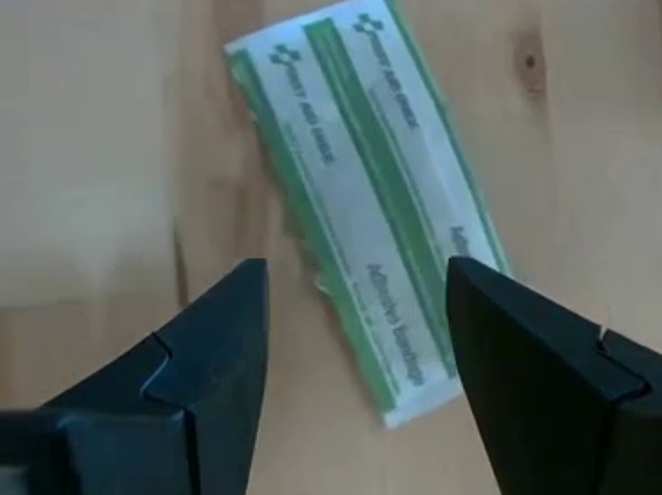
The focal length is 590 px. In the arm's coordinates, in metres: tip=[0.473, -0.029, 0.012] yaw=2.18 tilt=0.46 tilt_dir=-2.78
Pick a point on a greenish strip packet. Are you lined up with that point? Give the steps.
Greenish strip packet: pixel (362, 194)
Going straight down, the gripper lands at: (353, 282)
Gap right in the picture ≈ 0.002 m
Gap up in the picture ≈ 0.020 m
Picture right, in the arm's axes = (cos(yaw), sin(yaw)) = (cos(2.18), sin(2.18)) = (-0.572, 0.820)
Picture up, in the arm's axes = (-sin(yaw), cos(yaw)) = (-0.820, -0.572)
Move = gap right * picture right + gap up * picture up = 0.002 * (-0.572, 0.820) + 0.020 * (-0.820, -0.572) = (-0.018, -0.010) m
New position = tip + move = (0.473, -0.029) + (-0.018, -0.010) = (0.455, -0.039) m
Length of the move = sqrt((-0.018)^2 + (-0.010)^2) = 0.021 m
Lined up (within 0.02 m)? 0.021 >= 0.02, so no
